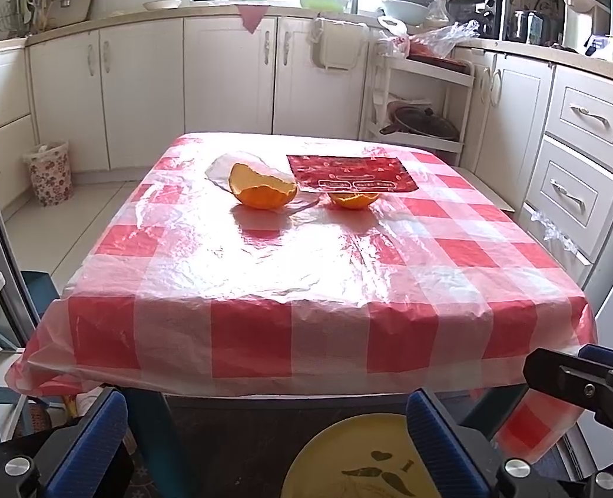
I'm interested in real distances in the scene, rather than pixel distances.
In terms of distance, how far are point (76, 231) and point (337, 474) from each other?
1.184m

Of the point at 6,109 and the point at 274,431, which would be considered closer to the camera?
the point at 274,431

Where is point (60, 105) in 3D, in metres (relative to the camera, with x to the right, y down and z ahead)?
(-1.042, -0.674, 1.234)

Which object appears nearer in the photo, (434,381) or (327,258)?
(434,381)

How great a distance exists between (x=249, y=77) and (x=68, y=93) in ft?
2.600

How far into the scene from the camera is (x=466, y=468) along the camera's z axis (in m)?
0.069

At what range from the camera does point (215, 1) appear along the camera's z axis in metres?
1.565

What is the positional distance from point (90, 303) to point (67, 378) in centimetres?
6.6

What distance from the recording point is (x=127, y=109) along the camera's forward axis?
4.332ft

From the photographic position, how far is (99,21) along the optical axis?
1090mm

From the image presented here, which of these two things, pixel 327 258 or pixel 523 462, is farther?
pixel 327 258

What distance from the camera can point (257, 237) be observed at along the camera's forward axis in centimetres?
32.5

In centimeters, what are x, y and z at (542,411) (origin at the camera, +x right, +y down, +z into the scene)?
(30.9, 19.1, 35.7)

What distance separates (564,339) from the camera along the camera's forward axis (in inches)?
10.55

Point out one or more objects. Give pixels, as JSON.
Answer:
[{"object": "pale wrapper", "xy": [221, 168]}]

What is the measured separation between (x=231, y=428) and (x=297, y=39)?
1.334 meters

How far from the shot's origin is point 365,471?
16.15 inches

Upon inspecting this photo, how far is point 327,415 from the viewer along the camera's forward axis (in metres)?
0.635
